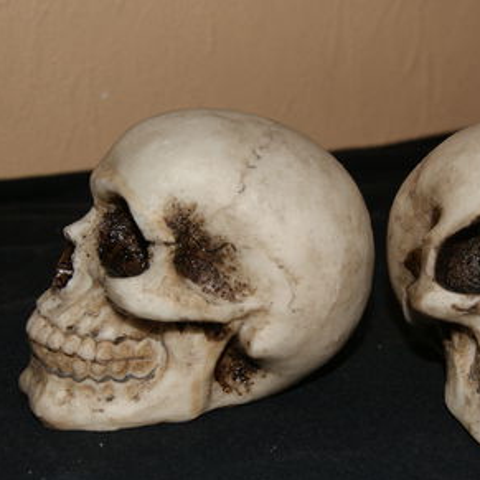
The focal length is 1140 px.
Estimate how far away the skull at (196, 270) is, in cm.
47.0
